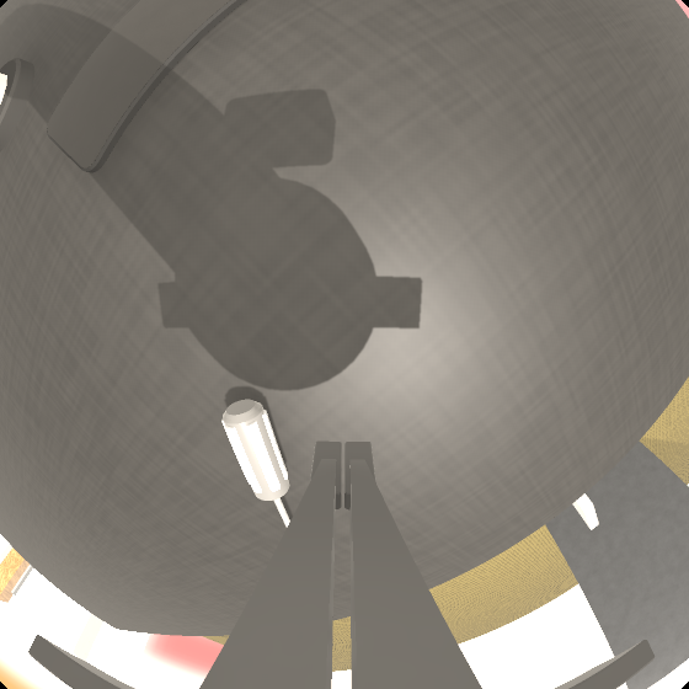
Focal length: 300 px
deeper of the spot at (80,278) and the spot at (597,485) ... spot at (597,485)
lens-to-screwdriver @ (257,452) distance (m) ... 0.132
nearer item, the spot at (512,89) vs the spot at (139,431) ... spot at (512,89)
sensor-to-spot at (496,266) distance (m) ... 0.125
